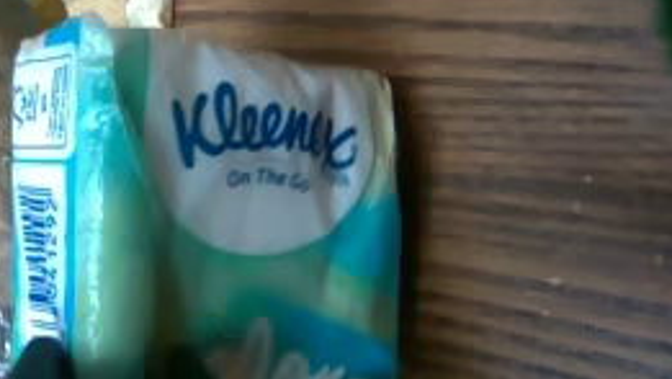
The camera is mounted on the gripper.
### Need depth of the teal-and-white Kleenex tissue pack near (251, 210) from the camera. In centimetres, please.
9.9 cm

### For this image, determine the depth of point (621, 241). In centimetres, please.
11.8 cm

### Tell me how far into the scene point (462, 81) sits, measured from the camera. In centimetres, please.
12.3 cm

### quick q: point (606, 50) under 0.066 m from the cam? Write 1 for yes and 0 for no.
0

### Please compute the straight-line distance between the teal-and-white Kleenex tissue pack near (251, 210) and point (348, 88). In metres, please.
0.023 m

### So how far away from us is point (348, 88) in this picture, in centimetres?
11.2 cm

